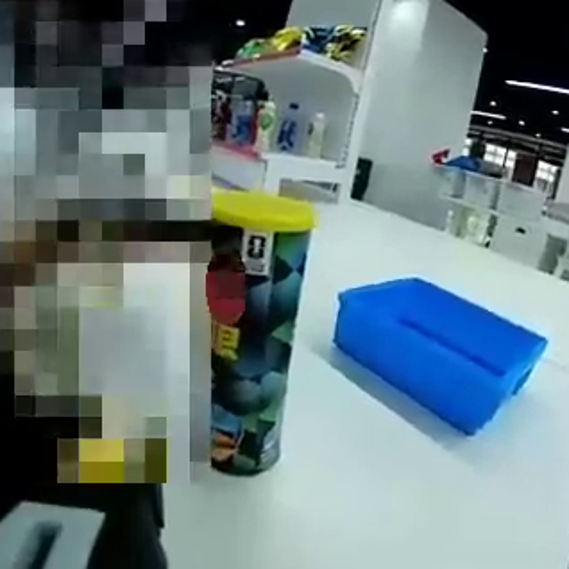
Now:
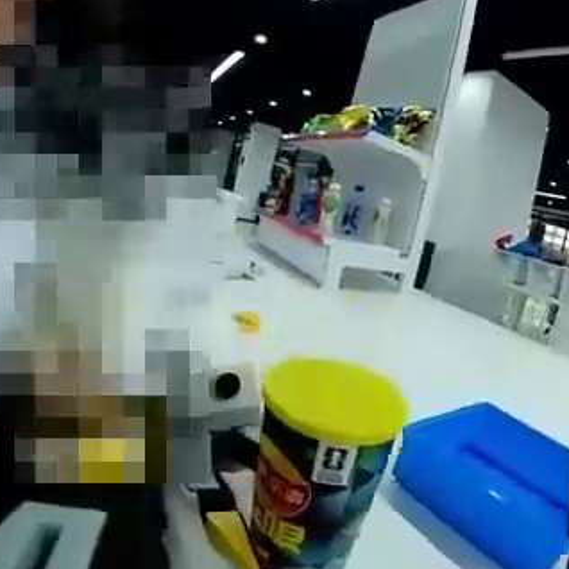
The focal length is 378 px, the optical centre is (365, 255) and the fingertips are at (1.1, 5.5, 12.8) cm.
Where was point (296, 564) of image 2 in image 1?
[236, 376]
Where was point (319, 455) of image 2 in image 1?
[244, 244]
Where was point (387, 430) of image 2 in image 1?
[299, 221]
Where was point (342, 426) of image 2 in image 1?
[265, 218]
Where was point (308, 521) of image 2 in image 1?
[242, 322]
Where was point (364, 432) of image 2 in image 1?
[278, 218]
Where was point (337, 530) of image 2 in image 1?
[269, 333]
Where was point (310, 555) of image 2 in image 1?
[248, 365]
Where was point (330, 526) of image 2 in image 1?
[261, 328]
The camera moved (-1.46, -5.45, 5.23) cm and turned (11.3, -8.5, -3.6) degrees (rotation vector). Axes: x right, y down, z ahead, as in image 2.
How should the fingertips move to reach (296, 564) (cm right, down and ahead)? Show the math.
Same point in image 1: (236, 376)
Lens distortion: too large to triangulate
Estimated depth ≈ 15.1 cm
Right of the camera ≈ -3.8 cm
Down from the camera ≈ 16.8 cm
Offset = (right, down, depth) - fingertips = (-3.8, 16.8, 15.1) - (1.1, 5.5, 12.8) = (-4.9, 11.3, 2.3) cm
Between the fingers? no
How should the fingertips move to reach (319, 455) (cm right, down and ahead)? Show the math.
Same point in image 1: (244, 244)
Lens distortion: too large to triangulate
Estimated depth ≈ 14.0 cm
Right of the camera ≈ -1.9 cm
Down from the camera ≈ 8.3 cm
Offset = (right, down, depth) - fingertips = (-1.9, 8.3, 14.0) - (1.1, 5.5, 12.8) = (-3.0, 2.8, 1.2) cm
Between the fingers? no
